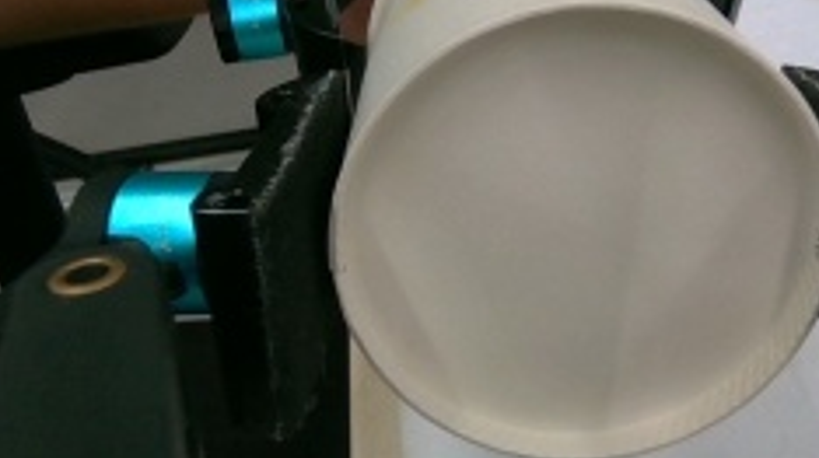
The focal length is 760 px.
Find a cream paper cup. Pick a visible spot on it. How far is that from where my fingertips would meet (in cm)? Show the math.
Where the fingertips would meet: at (563, 211), depth: about 11.2 cm
Cream paper cup: at (582, 235), depth: about 7.9 cm
Forward = object depth - fingertip depth = 7.9 - 11.2 = -3.3 cm
Right of the fingertips: about -0.1 cm
Down from the fingertips: about 0.1 cm
Distance = sqrt(forward^2 + right^2 + down^2) = sqrt((-3.3)^2 + (-0.1)^2 + 0.1^2) = 3.3 cm
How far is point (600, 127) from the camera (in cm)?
7.4
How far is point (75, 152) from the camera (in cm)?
143.9
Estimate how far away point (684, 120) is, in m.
0.074
